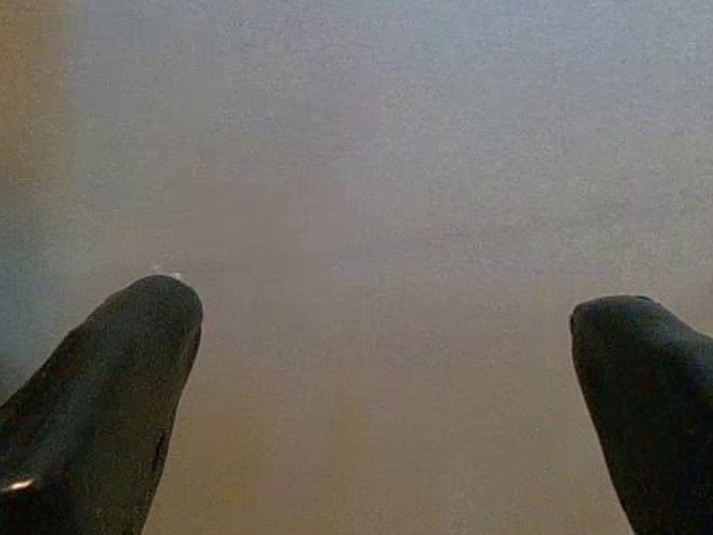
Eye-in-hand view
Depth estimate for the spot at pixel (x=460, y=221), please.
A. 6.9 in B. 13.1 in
B
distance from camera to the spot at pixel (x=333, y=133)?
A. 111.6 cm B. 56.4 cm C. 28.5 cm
C
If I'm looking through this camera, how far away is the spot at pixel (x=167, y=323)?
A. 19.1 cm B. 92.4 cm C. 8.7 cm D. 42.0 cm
C
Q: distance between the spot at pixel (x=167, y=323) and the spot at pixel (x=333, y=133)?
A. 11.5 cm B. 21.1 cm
B
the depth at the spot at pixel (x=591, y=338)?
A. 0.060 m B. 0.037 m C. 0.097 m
C
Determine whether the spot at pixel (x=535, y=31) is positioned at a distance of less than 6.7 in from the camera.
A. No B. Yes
A
